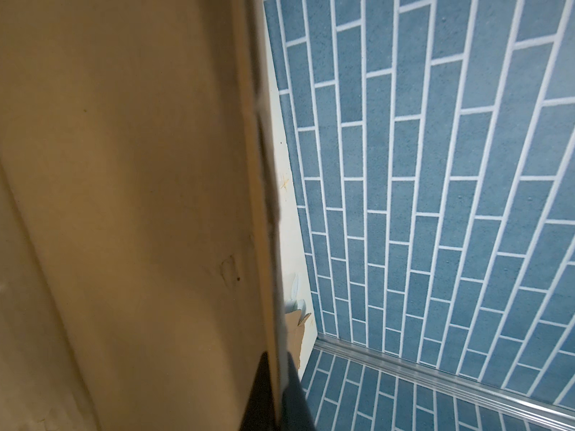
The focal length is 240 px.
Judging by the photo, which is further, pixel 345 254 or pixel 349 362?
pixel 349 362

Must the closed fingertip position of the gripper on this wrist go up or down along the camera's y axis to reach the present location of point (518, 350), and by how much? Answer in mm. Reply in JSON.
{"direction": "down", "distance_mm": 198}

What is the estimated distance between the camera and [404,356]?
0.648 meters

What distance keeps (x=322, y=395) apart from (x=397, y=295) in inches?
12.84

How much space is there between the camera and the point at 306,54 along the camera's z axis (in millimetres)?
405

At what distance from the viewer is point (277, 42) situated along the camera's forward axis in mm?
414

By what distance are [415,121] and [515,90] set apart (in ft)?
0.354

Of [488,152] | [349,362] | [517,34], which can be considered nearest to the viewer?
[517,34]

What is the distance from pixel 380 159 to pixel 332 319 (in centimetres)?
45.3

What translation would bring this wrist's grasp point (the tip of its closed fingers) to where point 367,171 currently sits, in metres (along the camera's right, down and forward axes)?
(0.150, -0.127, 0.360)

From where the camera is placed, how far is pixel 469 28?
1.048 feet

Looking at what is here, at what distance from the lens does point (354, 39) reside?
370 mm

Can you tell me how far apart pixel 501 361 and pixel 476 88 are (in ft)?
1.722

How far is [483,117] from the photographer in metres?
0.353

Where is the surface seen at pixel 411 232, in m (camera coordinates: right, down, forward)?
(0.232, 0.031, 0.472)

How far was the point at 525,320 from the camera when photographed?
466 millimetres

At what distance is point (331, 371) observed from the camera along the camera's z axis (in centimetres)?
67.9

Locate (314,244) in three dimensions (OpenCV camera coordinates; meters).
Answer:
(0.065, 0.066, 0.583)

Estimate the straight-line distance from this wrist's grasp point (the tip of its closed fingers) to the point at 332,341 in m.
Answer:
0.716

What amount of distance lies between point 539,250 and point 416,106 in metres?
0.288

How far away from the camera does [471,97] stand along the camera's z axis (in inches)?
13.71

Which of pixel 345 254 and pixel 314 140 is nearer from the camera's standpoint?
pixel 314 140

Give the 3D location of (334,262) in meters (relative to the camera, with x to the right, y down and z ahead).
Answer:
(0.111, 0.107, 0.586)

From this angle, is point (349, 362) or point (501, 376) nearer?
point (501, 376)

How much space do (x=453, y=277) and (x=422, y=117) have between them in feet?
0.960

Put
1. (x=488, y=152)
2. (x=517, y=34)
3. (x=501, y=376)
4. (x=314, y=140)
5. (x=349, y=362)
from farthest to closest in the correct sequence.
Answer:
(x=349, y=362) > (x=501, y=376) > (x=314, y=140) > (x=488, y=152) > (x=517, y=34)
